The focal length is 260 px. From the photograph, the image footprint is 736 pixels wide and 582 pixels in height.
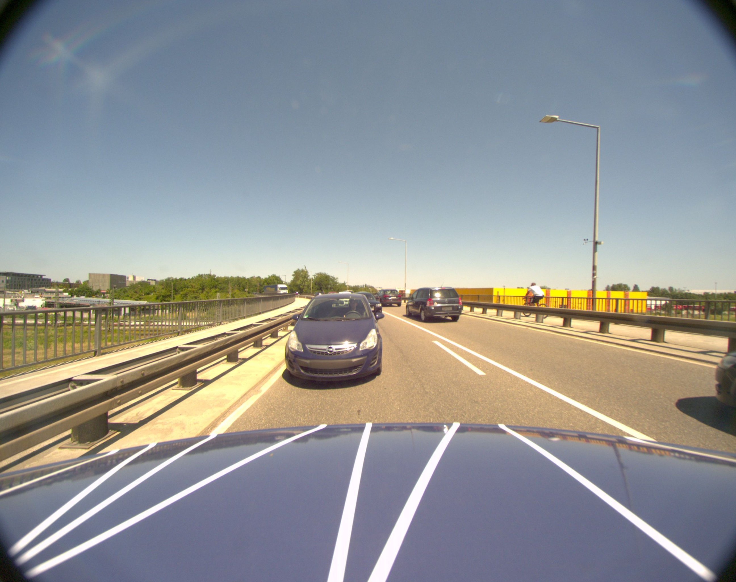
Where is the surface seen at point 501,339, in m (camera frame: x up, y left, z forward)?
(-1.45, -4.22, 8.24)

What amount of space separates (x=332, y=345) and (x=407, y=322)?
9.31 m

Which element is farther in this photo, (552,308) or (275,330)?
(552,308)

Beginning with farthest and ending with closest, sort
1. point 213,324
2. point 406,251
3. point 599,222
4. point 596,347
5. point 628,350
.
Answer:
point 406,251 → point 599,222 → point 213,324 → point 596,347 → point 628,350

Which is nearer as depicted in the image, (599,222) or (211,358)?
(211,358)

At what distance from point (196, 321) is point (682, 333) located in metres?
12.7

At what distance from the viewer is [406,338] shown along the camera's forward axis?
29.3 ft

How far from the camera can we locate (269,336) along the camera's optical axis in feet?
20.9

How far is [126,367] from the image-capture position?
5.07 meters

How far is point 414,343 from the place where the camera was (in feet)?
26.0

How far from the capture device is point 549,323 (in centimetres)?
1121

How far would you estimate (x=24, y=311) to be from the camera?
79.4 m

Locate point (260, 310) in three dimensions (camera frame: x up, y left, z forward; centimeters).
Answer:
(-90, 608, 1445)

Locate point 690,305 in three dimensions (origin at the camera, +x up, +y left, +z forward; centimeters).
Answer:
(-36, -969, 781)

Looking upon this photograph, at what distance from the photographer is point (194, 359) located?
365cm

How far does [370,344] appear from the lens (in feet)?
14.5

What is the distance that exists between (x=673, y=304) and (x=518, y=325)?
14.4ft

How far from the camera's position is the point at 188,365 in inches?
131

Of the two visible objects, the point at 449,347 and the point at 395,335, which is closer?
the point at 449,347

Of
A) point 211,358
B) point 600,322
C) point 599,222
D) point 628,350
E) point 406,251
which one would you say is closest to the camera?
point 211,358

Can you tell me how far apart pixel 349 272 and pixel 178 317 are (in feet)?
190

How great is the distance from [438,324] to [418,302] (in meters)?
1.43

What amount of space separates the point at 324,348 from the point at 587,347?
7.30m
